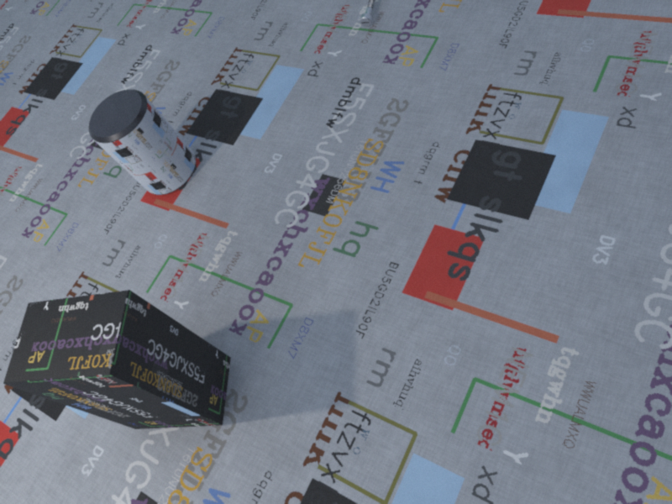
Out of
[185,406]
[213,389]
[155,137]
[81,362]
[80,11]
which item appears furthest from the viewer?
[80,11]

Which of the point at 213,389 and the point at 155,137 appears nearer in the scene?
the point at 213,389

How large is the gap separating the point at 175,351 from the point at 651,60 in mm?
529

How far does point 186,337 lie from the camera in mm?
490

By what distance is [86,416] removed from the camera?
1.913ft

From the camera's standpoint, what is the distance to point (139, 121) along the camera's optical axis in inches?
23.97

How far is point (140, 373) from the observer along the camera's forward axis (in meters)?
0.427

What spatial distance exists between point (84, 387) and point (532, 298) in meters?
0.368

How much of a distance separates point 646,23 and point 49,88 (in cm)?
82.3

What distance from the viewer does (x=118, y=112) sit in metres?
0.621

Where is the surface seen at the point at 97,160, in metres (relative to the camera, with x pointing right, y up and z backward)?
(-0.322, 0.124, -0.772)

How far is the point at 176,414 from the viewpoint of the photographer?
0.496 metres

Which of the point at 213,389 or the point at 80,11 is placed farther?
the point at 80,11

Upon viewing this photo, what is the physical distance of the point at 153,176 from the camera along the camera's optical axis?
0.664m

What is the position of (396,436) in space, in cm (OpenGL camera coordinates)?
(5.0, -15.3, -47.5)

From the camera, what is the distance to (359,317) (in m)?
0.537

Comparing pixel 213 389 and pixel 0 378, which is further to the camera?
pixel 0 378

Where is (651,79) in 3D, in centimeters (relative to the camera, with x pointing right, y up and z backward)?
(30.7, 16.8, -55.7)

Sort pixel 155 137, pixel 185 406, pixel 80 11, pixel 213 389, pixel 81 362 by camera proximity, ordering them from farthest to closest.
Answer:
pixel 80 11
pixel 155 137
pixel 213 389
pixel 185 406
pixel 81 362

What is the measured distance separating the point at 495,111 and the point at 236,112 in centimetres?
32.1

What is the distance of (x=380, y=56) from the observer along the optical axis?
0.692m

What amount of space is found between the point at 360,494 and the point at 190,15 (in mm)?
723

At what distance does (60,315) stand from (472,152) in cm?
40.7
